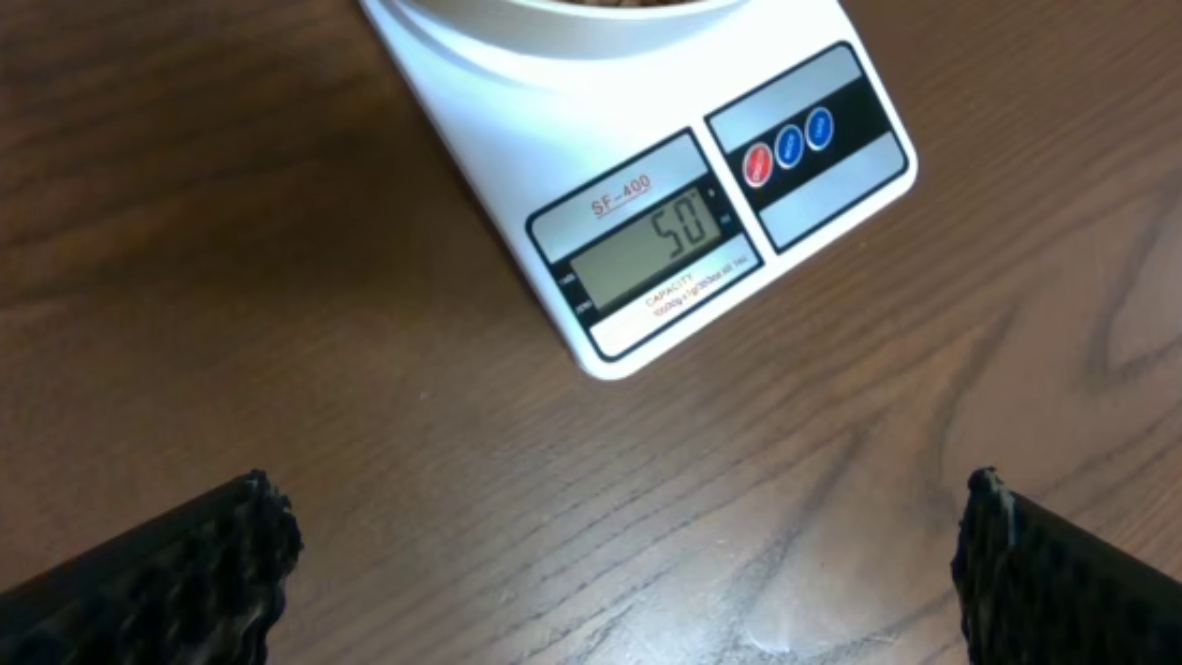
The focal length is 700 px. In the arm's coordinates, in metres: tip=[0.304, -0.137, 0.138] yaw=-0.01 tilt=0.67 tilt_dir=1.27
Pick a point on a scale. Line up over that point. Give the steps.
Scale: at (676, 164)
Spot straight below the gripper: (534, 456)
Gap right in the picture ≈ 0.044 m
Gap up in the picture ≈ 0.097 m
Picture right, in the arm's axes = (cos(yaw), sin(yaw)) = (cos(-0.01), sin(-0.01)) = (1.000, -0.010)
Picture up, in the arm's axes = (-sin(yaw), cos(yaw)) = (0.010, 1.000)
Move = gap right · picture right + gap up · picture up = 0.044 · (1.000, -0.010) + 0.097 · (0.010, 1.000) = (0.045, 0.097) m
Goal = tip + move = (0.304, -0.137) + (0.045, 0.097) = (0.349, -0.040) m
Length of the move = √(0.045² + 0.097²) = 0.107 m
Lined up to begin with (within 0.02 m)? 0.107 ≥ 0.02, so no
